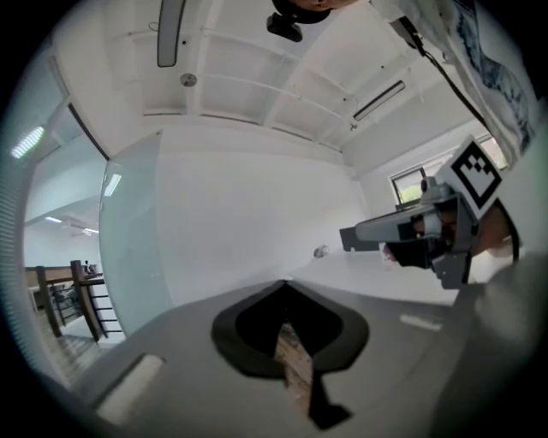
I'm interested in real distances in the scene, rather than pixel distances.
How far would I have to move to get from the spot at pixel (204,210) to the spot at pixel (366,131) in a straight line?
3.91 metres
From this vantage point, how far off is the spot at pixel (231,203)?
1.51 metres
How far are the spot at pixel (231,203) and the spot at pixel (247,216) from each other?
0.25 metres
The spot at pixel (204,210) — depth?
1.34 metres
Along the viewing direction, how far away is the spot at pixel (375,149)?
2.50 metres
